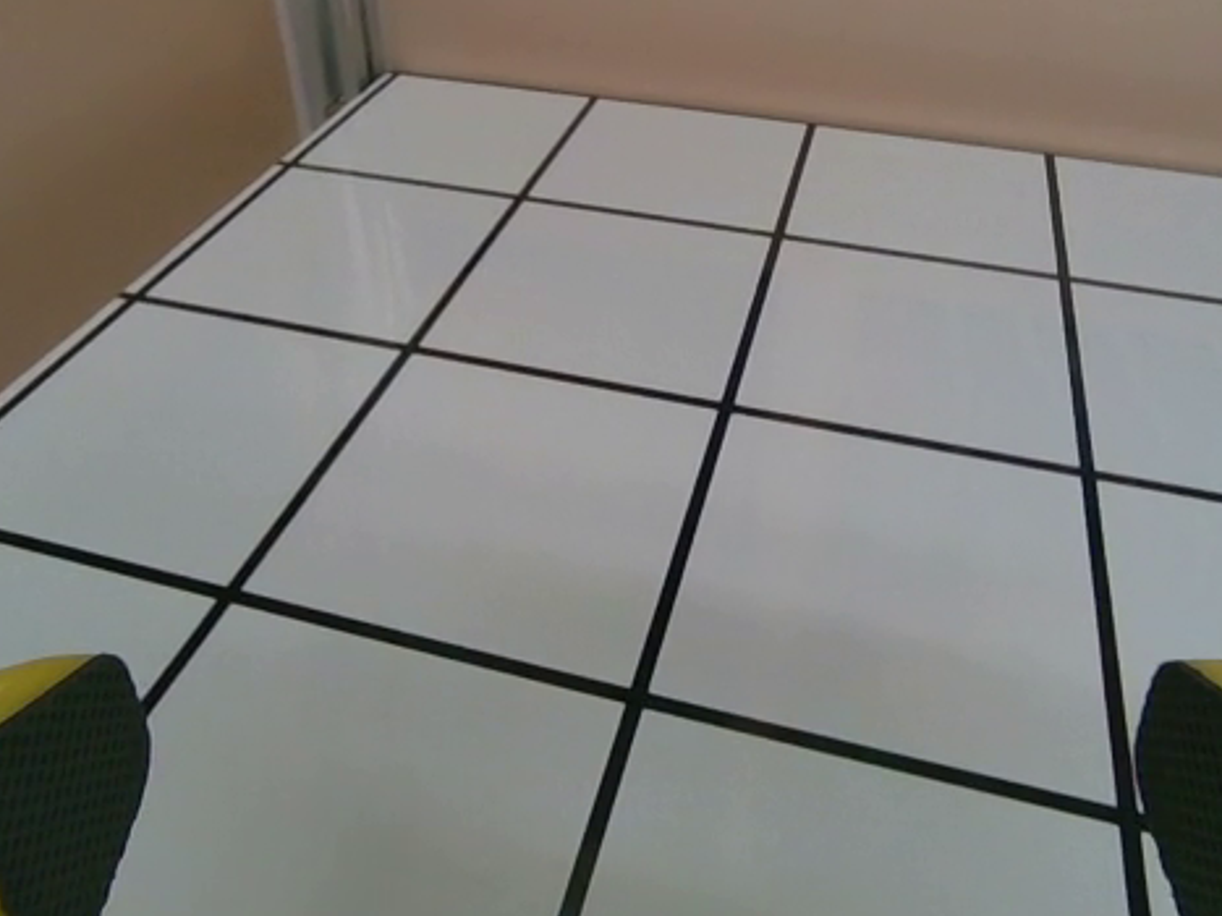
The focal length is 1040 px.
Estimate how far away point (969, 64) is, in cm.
45.9
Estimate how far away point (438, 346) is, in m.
0.32
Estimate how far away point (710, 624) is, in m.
0.24
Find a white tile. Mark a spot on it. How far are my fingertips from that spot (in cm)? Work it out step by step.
Where the fingertips would meet: at (641, 707), depth ≈ 9.4 cm
White tile: at (749, 846), depth ≈ 19.6 cm
Forward = object depth - fingertip depth = 19.6 - 9.4 = 10.2 cm
Right of the fingertips ≈ 2.2 cm
Down from the fingertips ≈ 6.4 cm
Straight-line distance = √(forward² + right² + down²) = √(10.2² + 2.2² + 6.4²) = 12.2 cm
